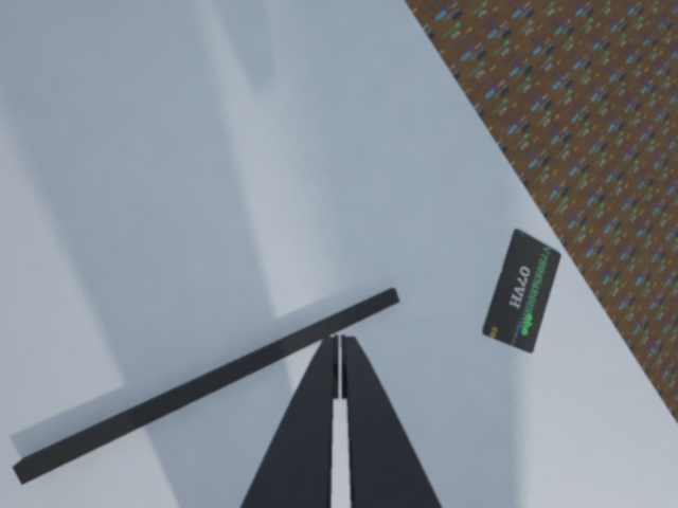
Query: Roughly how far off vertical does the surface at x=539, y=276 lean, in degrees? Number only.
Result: 90
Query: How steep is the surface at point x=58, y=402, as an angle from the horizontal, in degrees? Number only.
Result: 0
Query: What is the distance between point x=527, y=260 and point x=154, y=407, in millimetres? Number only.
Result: 259
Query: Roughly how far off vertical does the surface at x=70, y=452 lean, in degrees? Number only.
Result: 90
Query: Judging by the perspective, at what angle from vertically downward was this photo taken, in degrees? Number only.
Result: 16
